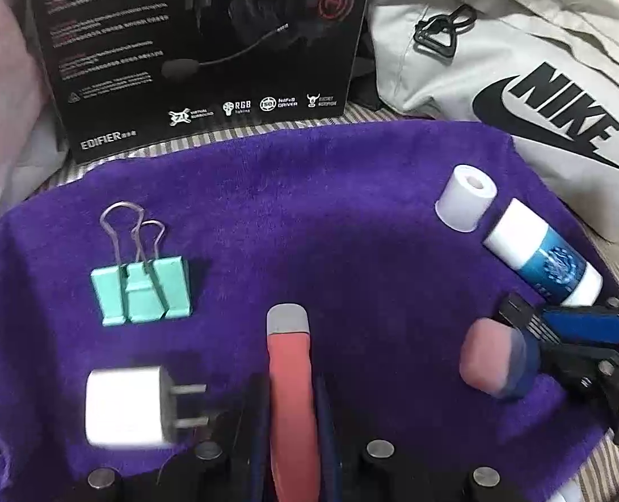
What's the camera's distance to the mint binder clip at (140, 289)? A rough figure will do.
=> 13 cm
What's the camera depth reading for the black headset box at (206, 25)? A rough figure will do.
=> 17 cm
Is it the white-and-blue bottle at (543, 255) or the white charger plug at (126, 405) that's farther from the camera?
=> the white-and-blue bottle
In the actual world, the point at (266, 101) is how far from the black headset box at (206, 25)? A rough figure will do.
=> 7 cm
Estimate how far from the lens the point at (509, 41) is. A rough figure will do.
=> 19 cm
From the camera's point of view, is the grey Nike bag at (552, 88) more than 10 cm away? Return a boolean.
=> true
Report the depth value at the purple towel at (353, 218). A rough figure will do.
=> 19 cm
